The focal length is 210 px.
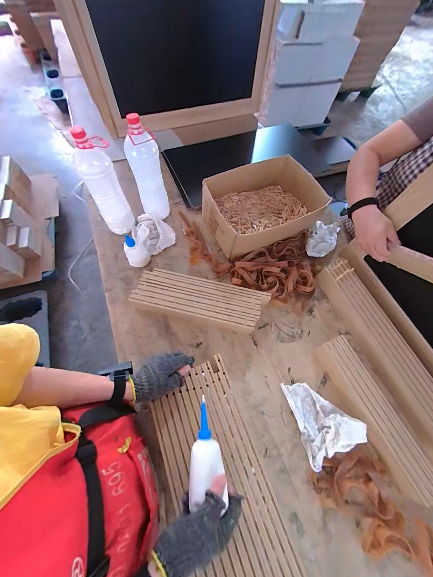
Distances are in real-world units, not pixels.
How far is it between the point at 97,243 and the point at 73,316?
91.6 centimetres

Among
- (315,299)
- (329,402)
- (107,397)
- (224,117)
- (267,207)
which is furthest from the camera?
(224,117)

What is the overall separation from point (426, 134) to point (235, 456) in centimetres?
90.3

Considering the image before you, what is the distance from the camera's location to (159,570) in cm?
28.6

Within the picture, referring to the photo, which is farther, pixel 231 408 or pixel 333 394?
pixel 333 394

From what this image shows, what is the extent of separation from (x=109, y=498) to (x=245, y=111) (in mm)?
1460

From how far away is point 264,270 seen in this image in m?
0.655

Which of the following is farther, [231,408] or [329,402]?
[329,402]

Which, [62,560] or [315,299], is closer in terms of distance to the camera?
[62,560]

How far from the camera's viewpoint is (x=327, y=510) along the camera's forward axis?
17.69 inches

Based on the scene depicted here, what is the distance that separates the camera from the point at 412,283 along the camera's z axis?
75.1cm

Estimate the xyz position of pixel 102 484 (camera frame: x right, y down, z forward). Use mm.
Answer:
(-164, 282, 299)

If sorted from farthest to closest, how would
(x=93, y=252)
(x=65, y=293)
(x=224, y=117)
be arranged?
(x=93, y=252)
(x=65, y=293)
(x=224, y=117)

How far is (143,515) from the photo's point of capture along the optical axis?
32.7 centimetres

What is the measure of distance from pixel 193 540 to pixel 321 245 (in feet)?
2.564

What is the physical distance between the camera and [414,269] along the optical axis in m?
0.527

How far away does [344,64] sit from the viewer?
1.854 metres

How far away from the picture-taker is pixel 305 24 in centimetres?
158.7

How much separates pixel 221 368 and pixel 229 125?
48.02 inches

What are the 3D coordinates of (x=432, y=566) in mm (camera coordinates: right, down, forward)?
(430, 552, 414)

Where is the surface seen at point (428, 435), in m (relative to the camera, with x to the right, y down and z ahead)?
(0.530, 0.366, 0.520)

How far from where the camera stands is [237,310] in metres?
0.576

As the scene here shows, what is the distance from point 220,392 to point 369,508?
0.412 m
